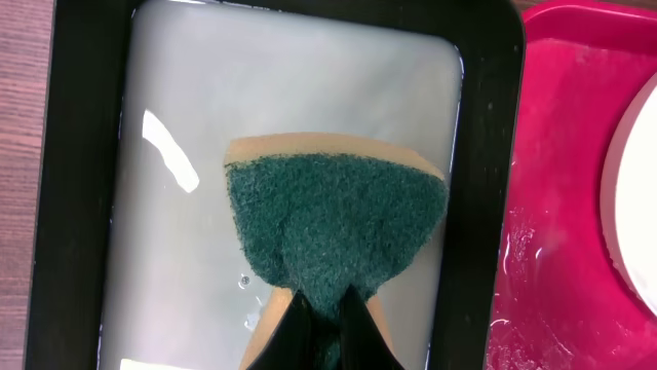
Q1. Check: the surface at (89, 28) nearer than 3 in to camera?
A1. no

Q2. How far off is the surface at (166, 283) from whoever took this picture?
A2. ~171 mm

